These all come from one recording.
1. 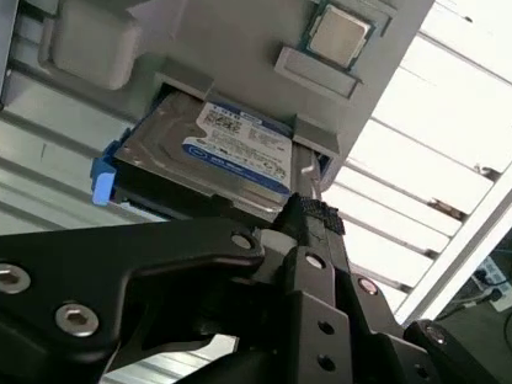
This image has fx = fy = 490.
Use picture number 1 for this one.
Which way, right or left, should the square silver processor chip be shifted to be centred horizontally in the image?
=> left
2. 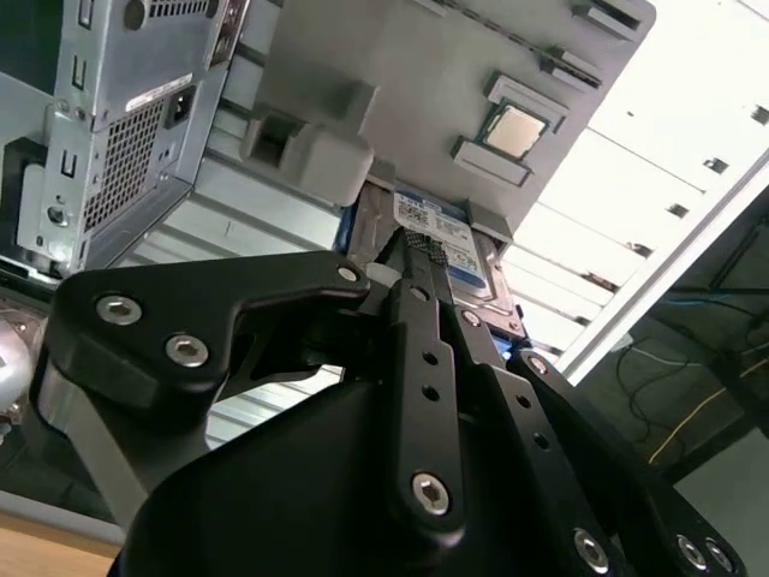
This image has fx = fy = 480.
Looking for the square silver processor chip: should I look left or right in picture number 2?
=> right
